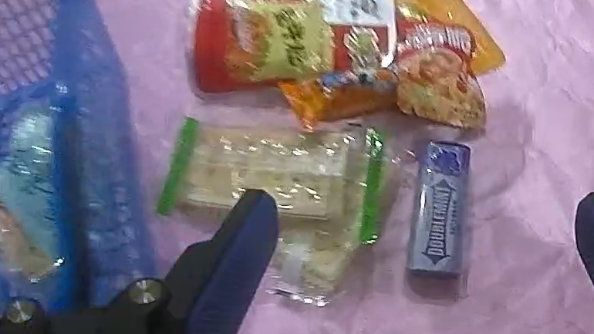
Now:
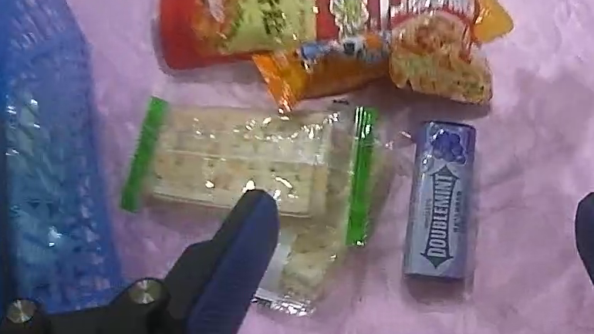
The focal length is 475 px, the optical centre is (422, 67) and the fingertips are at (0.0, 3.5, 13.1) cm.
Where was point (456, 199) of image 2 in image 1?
[453, 207]
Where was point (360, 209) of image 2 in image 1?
[371, 214]
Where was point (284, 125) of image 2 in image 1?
[305, 142]
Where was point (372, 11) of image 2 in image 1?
[381, 47]
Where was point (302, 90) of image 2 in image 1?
[322, 113]
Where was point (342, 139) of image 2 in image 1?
[356, 155]
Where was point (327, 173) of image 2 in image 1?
[343, 183]
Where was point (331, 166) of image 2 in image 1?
[346, 177]
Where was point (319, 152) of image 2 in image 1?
[336, 165]
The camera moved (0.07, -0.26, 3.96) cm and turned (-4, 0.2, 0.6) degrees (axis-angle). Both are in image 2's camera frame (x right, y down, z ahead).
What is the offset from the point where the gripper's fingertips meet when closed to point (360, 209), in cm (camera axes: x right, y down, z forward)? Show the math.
In image 1: (371, 214)
Lens distortion: small
Without the rotation = (371, 214) rotated by (4, -0.2, -0.6) degrees = (372, 179)
Disparity in y = 179 - 209 = -30 px
Pixels from centre = 179 - 67 = 112 px
Depth = (focal length · move down - pixels from centre · move ahead) / disparity = (475 · (-0.26) - 112 · 3.96) / (-30) = (-123.5 - 443.52) / (-30) = -567.02 / (-30) = 18.9 cm
Right of the camera ≈ -2.6 cm
Down from the camera ≈ 5.9 cm
Offset = (right, down, depth) - fingertips = (-2.6, 5.9, 18.9) - (0.0, 3.5, 13.1) = (-2.6, 2.4, 5.8) cm
If I closed now, would that point be between the fingertips? no
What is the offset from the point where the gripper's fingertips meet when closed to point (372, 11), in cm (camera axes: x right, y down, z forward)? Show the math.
In image 1: (381, 47)
Lens distortion: small
Without the rotation = (381, 47) rotated by (4, -0.2, -0.6) degrees = (379, 14)
Disparity in x = 379 - 372 = 7 px, too small to triangulate
Depth by eye ≈ 26.0 cm
Right of the camera = (x - centre x) · depth / focal length = (372 - 422) · 26.0 / 475 = -2.7 cm
Down from the camera = (y - centre y) · depth / focal length = (11 - 67) · 26.0 / 475 = -3.1 cm
Offset = (right, down, depth) - fingertips = (-2.7, -3.1, 26.0) - (0.0, 3.5, 13.1) = (-2.7, -6.6, 12.9) cm
If I closed now, would that point be between the fingertips? no
